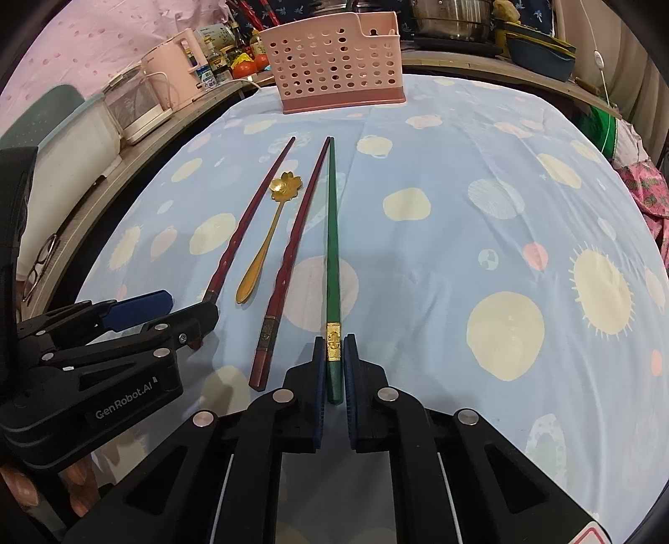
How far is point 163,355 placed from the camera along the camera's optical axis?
2.99 inches

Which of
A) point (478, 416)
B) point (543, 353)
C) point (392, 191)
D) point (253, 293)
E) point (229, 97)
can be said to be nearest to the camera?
point (478, 416)

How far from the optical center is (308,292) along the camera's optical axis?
146mm

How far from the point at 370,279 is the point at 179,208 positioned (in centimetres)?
22.5

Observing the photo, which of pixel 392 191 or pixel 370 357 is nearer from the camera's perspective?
pixel 370 357

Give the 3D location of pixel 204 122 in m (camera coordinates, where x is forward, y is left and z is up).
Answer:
(0.440, 0.292, 0.352)

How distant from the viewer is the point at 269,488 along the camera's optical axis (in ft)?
0.132

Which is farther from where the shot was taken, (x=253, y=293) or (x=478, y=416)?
(x=253, y=293)

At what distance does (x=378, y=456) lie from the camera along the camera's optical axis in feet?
0.306

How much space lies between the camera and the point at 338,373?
0.113 m

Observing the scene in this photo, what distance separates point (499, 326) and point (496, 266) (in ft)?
0.122

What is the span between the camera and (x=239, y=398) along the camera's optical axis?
0.390 feet

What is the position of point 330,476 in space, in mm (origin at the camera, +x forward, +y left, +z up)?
(91, 3, -86)

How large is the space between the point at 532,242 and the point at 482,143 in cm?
13.1

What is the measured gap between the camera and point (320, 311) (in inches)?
5.43

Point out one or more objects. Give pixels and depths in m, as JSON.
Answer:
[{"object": "green chopstick", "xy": [333, 234], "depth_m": 0.164}]

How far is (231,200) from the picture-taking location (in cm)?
21.7

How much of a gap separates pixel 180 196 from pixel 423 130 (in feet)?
0.919
